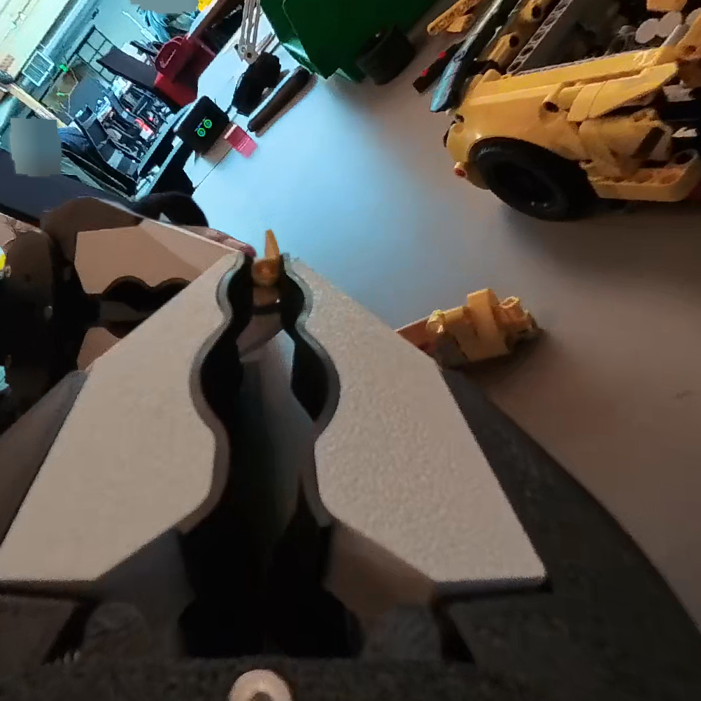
Between the surface at (456, 383) and the surface at (698, 589), the lens is nearest to the surface at (456, 383).
Going straight from the surface at (406, 233) to the surface at (208, 399) covers 24.6 cm.
Comparing how far the surface at (208, 399) and the surface at (285, 511) are from the camera, the nearer is the surface at (208, 399).
The surface at (206, 282) lies at roughly 11.5 cm from the camera.
The surface at (87, 513) is at a depth of 6.8 cm.
Seen from the camera, the surface at (406, 233) lies at a depth of 32.4 cm.
Measured in 3D, the distance from the surface at (285, 511) to the surface at (456, 383) is 17.8 cm.
The distance of the surface at (698, 589) from the surface at (206, 282) is about 13.3 cm.
